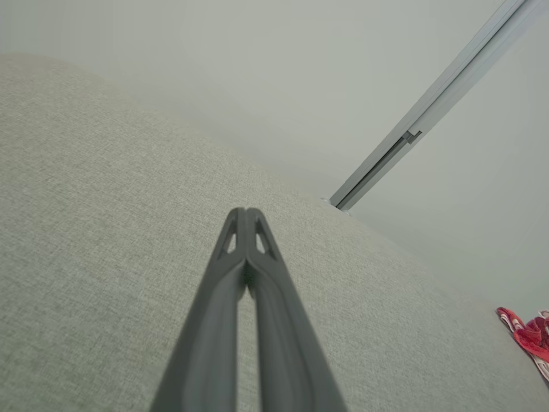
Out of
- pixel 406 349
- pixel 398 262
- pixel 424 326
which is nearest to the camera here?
pixel 406 349

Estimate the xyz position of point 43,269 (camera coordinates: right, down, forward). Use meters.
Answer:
(-0.140, 0.039, 0.157)

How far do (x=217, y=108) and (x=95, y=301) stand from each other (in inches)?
23.09

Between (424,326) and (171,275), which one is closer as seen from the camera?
(171,275)

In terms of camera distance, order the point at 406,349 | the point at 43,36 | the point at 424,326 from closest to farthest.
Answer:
the point at 406,349
the point at 424,326
the point at 43,36

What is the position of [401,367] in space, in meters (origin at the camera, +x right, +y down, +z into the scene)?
(0.114, 0.145, 0.260)

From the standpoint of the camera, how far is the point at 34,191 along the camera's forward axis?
188 mm

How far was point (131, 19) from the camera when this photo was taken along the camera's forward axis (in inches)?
22.70

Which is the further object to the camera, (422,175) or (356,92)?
(422,175)

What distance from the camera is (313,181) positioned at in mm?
748

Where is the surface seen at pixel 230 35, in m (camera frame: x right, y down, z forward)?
(-0.095, -0.367, 0.581)

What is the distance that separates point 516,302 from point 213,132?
1.042 metres

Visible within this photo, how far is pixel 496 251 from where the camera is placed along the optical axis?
80.4 cm

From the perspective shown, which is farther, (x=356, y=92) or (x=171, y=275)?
(x=356, y=92)

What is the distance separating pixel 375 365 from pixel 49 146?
33.8cm

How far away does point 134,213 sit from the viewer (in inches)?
8.76

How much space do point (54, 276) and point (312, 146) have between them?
2.015 ft

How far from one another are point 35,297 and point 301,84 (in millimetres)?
607

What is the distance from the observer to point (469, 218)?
75.9cm

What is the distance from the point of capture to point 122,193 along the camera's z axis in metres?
0.230

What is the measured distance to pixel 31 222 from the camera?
6.78 inches

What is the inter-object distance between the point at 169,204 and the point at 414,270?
0.373 meters

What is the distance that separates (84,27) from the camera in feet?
1.941
